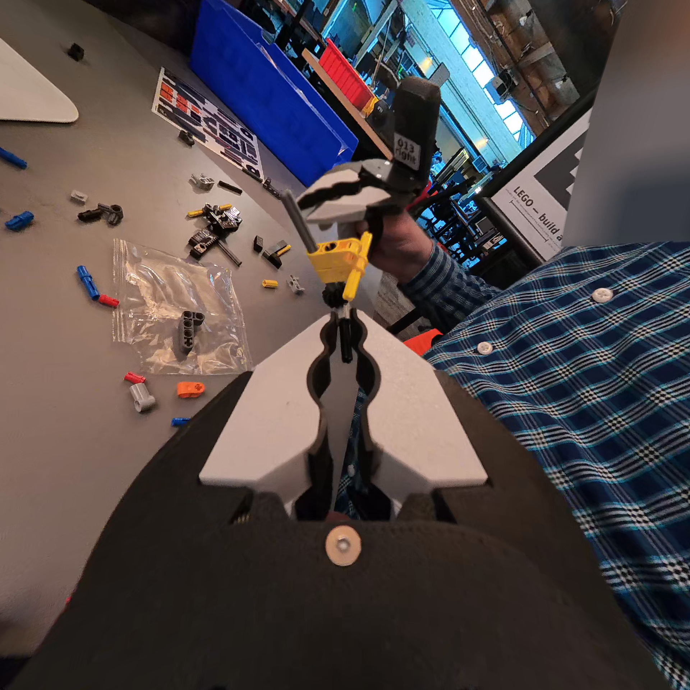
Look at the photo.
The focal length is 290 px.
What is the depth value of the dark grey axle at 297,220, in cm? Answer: 11.1 cm
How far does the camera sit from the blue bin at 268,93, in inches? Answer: 18.9 in
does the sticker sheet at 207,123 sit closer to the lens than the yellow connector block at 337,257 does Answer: no
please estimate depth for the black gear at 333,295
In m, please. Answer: 0.133 m
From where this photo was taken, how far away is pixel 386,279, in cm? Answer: 293.9 cm
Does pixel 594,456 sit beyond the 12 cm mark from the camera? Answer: yes
